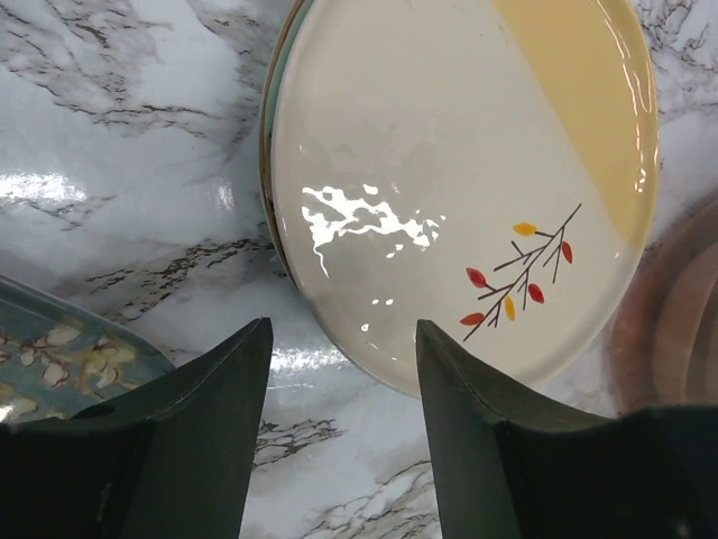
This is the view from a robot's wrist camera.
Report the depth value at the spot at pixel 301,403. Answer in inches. Roughly 8.1 in.
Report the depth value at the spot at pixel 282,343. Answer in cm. Estimated at 19.6 cm.
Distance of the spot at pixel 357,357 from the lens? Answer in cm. Somewhere near 17.3 cm.
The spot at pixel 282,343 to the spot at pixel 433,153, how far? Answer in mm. Estimated: 104 mm.
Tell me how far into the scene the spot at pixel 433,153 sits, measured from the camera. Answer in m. It's about 0.178 m away.
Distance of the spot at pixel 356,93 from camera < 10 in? Yes.
